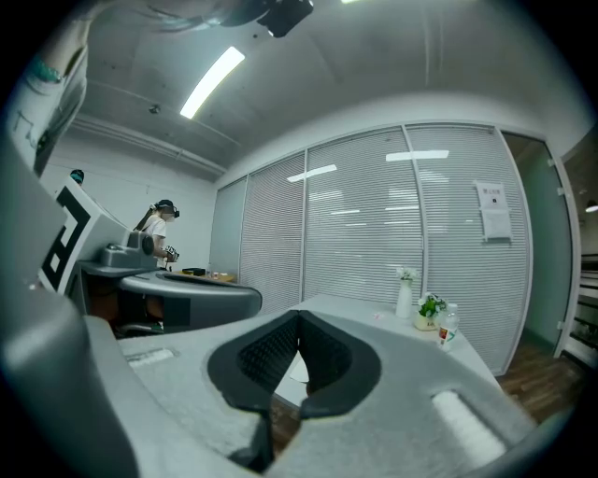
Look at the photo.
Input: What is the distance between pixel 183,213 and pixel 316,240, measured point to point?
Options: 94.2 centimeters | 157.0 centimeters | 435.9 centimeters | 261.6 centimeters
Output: 261.6 centimeters
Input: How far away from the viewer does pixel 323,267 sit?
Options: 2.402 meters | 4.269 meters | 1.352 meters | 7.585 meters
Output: 1.352 meters
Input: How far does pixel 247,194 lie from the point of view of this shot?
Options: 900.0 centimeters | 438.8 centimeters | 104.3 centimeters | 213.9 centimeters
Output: 213.9 centimeters
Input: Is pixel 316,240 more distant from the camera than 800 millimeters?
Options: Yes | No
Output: Yes
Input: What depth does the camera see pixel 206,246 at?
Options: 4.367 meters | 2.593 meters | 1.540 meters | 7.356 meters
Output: 2.593 meters
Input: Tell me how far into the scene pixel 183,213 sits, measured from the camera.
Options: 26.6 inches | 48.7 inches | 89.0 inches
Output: 89.0 inches
